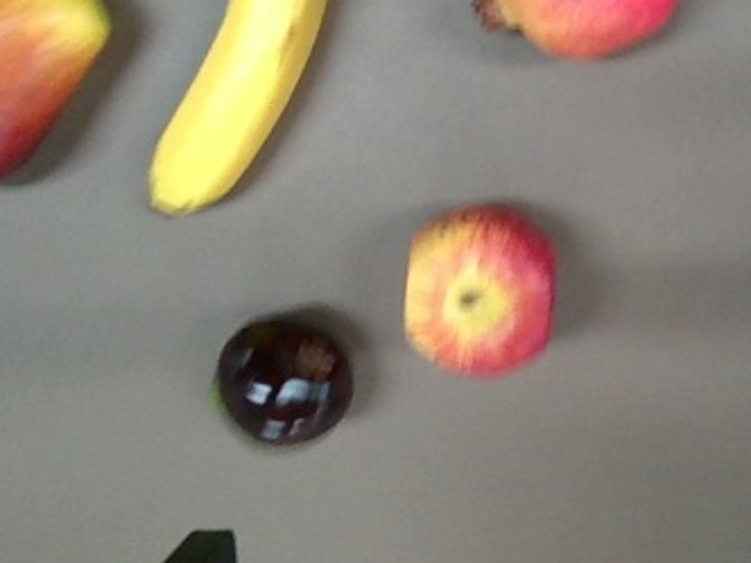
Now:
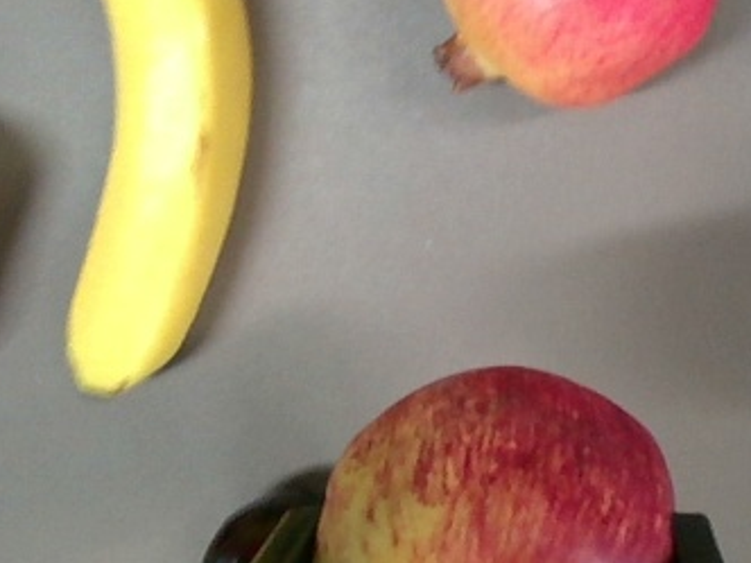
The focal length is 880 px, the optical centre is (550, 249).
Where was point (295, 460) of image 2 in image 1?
[300, 293]
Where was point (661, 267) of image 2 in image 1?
[604, 192]
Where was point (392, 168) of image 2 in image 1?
[419, 82]
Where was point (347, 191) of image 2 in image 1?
[382, 92]
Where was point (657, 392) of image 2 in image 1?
[585, 286]
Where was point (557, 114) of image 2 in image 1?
[549, 64]
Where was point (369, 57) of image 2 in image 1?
out of view
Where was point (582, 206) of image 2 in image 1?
[555, 136]
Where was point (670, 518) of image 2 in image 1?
on the gripper
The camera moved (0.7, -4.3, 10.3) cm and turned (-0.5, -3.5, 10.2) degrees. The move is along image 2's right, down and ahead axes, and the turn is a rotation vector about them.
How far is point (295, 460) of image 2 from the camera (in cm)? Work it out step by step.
In image 1: (300, 293)
Lens distortion: small
Corrected for the turn = (300, 293) rotated by (0.5, 3.5, -10.2) degrees = (368, 323)
Shift in y = 323 - 460 = -137 px
Pixels from centre = 323 - 249 = 74 px
Depth = (focal length * move down - pixels from centre * move ahead) / shift = (880 * (-4.3) - 74 * 10.3) / (-137) = (-3784 - 762.2) / (-137) = -4546.2 / (-137) = 33.2 cm
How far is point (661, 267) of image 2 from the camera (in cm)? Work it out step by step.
In image 1: (604, 192)
Lens distortion: small
Corrected for the turn = (604, 192) rotated by (0.5, 3.5, -10.2) degrees = (646, 170)
Shift in y = 170 - 267 = -97 px
Pixels from centre = 170 - 249 = -79 px
Depth = (focal length * move down - pixels from centre * move ahead) / shift = (880 * (-4.3) - (-79) * 10.3) / (-97) = (-3784 - (-813.7)) / (-97) = -2970.3 / (-97) = 30.6 cm
